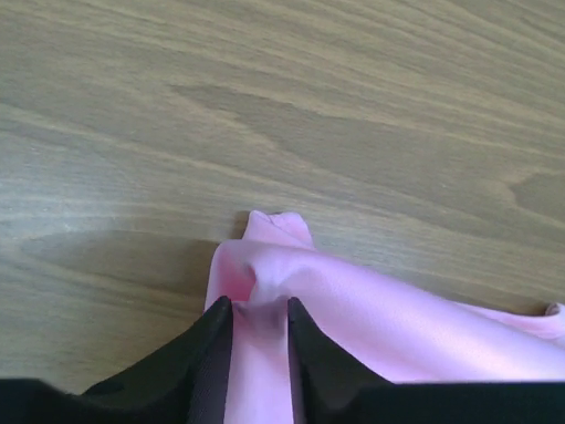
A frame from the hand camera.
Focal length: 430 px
Operator: teleop check: sideways distance from claw to the pink cloth at (411, 335) (cm)? Leave out the unit. Positive means left.
Robot: -6.6
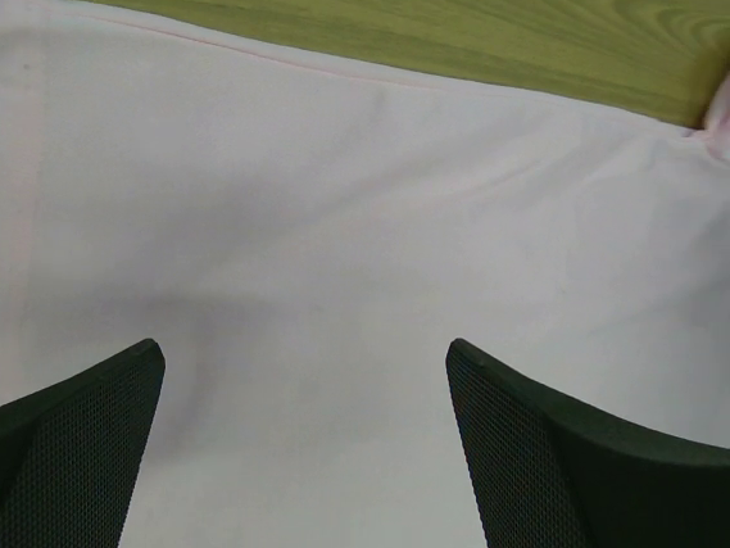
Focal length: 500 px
Operator: teleop check: sideways distance from claw to the pink cloth at (300, 217) (cm)? Leave out the unit. Positive means left.
Robot: +0.4
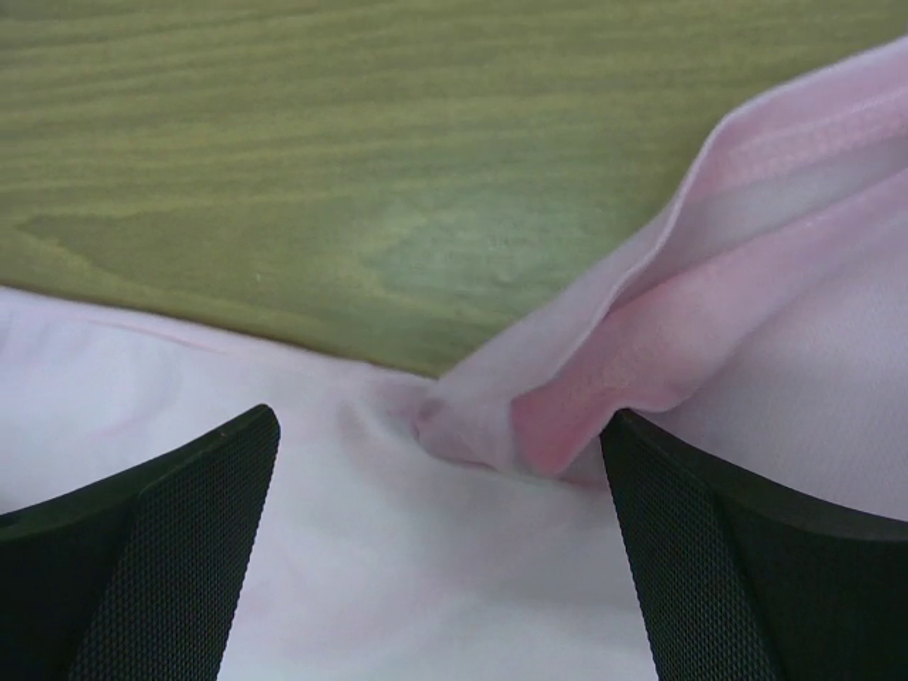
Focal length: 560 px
Operator: teleop check: sideways distance from claw to the pink cloth at (745, 322) (cm)? Leave out the unit. Positive means left.
Robot: -7.4
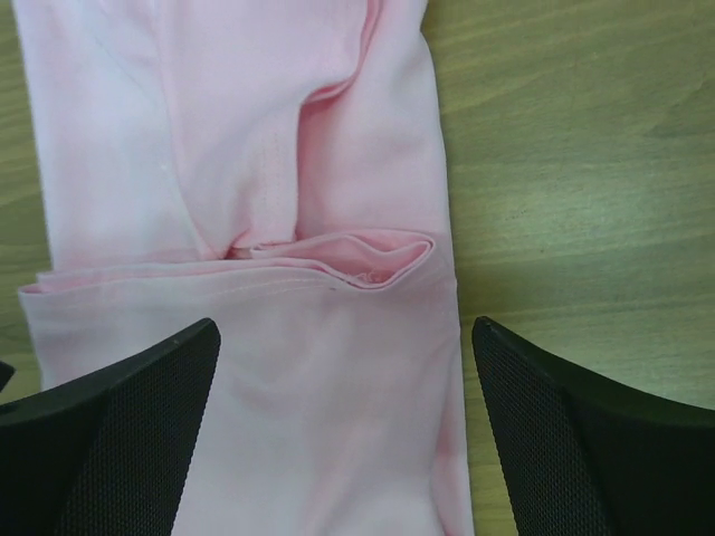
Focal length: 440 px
Operator: teleop check: sideways distance from claw to the pink cloth at (241, 151) (cm)? Leave out the unit. Use signs: + is left.
Robot: +4.7
